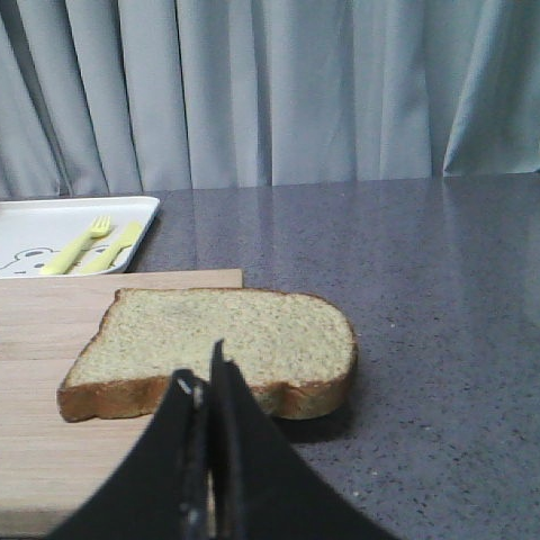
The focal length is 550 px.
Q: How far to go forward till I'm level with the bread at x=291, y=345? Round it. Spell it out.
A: fifteen centimetres
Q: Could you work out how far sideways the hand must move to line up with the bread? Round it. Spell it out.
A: four centimetres right
